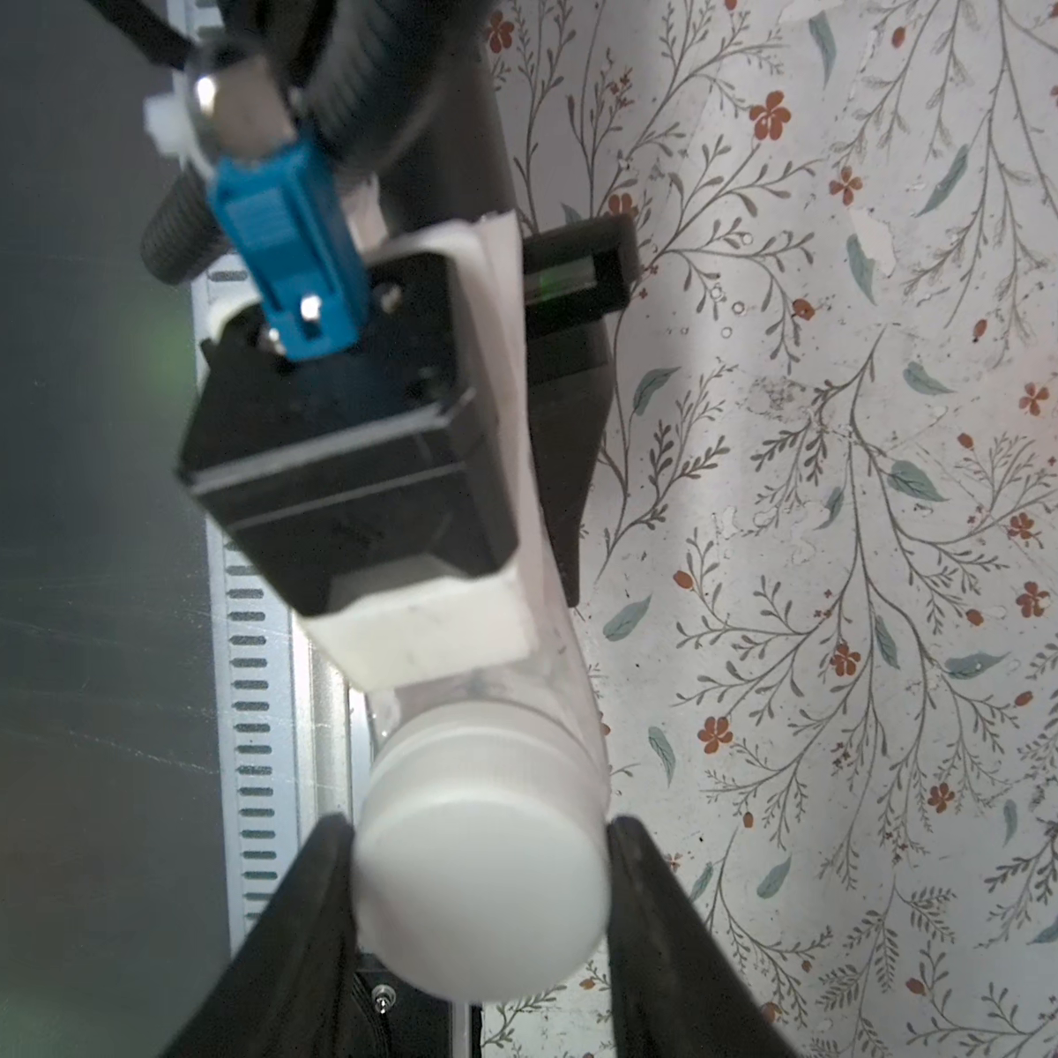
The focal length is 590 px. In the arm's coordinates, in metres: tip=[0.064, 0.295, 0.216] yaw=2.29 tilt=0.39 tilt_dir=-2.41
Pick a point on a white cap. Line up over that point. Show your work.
White cap: at (479, 850)
Where the gripper would land: (484, 856)
Error right in the picture ≈ -0.001 m
Error up in the picture ≈ 0.011 m
Picture right, in the arm's axes = (cos(yaw), sin(yaw)) = (cos(2.29), sin(2.29)) = (-0.659, 0.752)
Picture up, in the arm's axes = (-sin(yaw), cos(yaw)) = (-0.752, -0.659)
Move = error right * picture right + error up * picture up = -0.001 * (-0.659, 0.752) + 0.011 * (-0.752, -0.659) = (-0.008, -0.008) m
Target = tip + move = (0.064, 0.295) + (-0.008, -0.008) = (0.056, 0.287) m
Distance to move = sqrt((-0.008)^2 + (-0.008)^2) = 0.011 m
Lined up before the move (within 0.02 m)? 0.011 < 0.02, so yes
